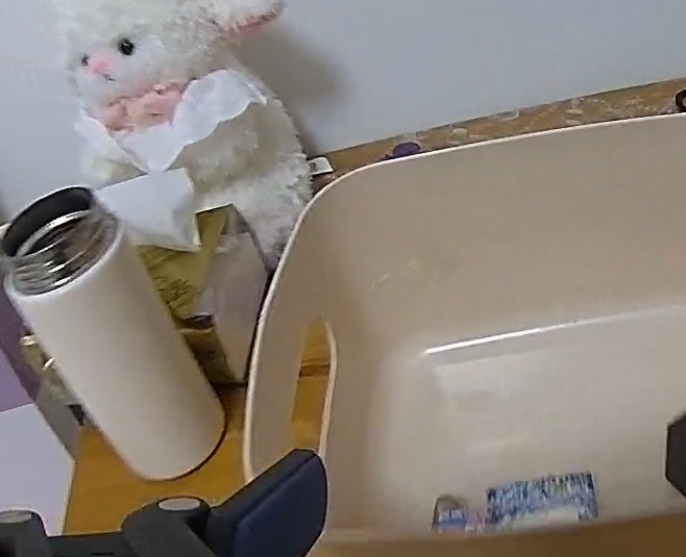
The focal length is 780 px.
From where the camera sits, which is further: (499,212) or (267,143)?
(267,143)

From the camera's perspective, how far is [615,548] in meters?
0.207

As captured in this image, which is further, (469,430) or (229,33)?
(229,33)

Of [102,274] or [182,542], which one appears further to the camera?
[102,274]

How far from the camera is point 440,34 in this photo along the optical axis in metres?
0.571

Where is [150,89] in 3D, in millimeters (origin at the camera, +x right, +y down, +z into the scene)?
(-125, -116, 471)

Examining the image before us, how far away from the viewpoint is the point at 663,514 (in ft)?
0.630

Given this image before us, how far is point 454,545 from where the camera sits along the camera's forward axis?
0.212 metres

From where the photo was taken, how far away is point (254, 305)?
1.592 ft

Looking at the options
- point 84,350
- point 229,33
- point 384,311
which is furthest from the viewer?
point 229,33

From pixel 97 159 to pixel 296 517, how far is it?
1.348 ft

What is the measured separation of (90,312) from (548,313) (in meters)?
0.233

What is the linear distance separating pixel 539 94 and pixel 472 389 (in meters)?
0.309

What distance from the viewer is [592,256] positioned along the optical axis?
381mm

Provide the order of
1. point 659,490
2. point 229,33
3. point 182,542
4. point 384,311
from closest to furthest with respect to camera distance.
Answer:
point 182,542
point 659,490
point 384,311
point 229,33

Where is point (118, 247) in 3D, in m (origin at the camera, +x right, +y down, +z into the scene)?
(-0.103, -0.014, 0.345)

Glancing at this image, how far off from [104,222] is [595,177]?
23.0cm

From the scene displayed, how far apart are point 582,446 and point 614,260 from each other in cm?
9.9

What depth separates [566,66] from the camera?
0.588 metres

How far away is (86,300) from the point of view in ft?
1.100

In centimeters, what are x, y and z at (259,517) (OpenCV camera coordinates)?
(-1.5, 3.8, 12.1)

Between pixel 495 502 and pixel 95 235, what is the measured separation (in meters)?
0.209

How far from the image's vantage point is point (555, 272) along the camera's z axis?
0.389 metres
